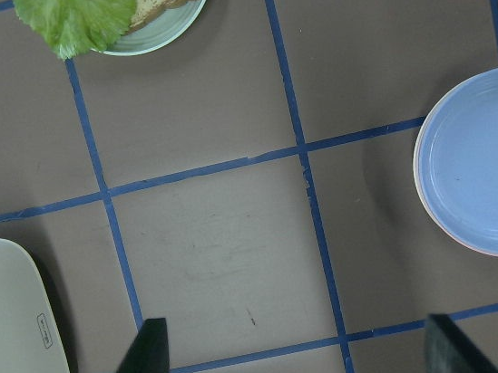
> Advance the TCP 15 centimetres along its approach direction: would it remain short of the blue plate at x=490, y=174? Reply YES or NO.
YES.
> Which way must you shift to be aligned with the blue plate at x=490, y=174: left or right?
right
